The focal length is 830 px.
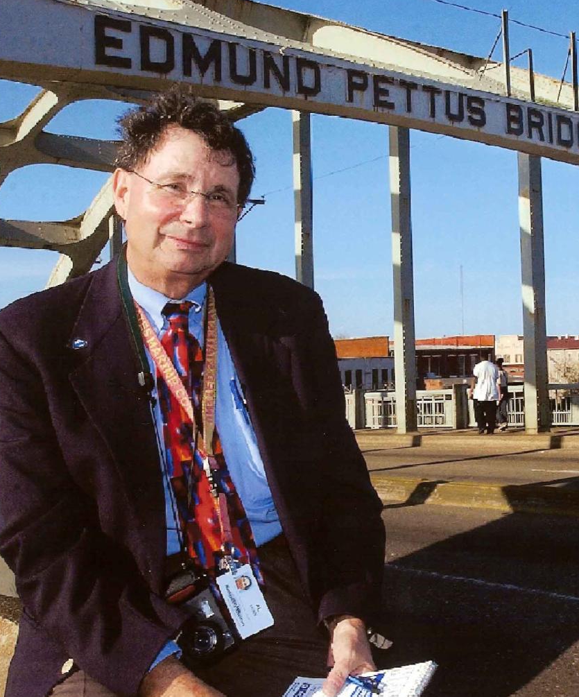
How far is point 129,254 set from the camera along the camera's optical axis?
2430mm

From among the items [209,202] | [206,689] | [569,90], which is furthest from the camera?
[569,90]

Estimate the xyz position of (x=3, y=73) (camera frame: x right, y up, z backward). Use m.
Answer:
(-2.74, 2.64, -7.95)

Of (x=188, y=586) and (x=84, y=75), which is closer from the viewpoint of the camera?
(x=188, y=586)

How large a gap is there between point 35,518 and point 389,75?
30.7ft

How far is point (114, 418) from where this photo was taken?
2.17m

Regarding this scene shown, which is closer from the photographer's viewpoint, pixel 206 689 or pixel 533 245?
pixel 206 689

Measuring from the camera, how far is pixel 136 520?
212cm

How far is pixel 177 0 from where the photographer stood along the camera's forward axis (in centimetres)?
908

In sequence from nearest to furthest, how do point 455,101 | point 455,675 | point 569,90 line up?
point 455,675 → point 455,101 → point 569,90

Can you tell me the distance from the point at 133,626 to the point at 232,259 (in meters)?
16.5

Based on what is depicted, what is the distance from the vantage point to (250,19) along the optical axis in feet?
56.5

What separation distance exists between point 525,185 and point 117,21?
12294 millimetres

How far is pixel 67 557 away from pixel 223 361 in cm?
70

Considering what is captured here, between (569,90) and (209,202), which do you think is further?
(569,90)

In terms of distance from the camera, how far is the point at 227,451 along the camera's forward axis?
2298 millimetres

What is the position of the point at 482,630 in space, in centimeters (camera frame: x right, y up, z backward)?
(110, -160, -470)

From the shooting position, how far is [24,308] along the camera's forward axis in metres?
2.28

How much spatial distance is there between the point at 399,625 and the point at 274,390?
9.86 ft

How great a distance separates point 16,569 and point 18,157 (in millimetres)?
26119

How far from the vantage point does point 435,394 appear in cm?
2318

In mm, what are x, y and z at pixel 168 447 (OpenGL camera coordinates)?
(-328, -268, -2240)

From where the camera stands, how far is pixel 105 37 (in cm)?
815
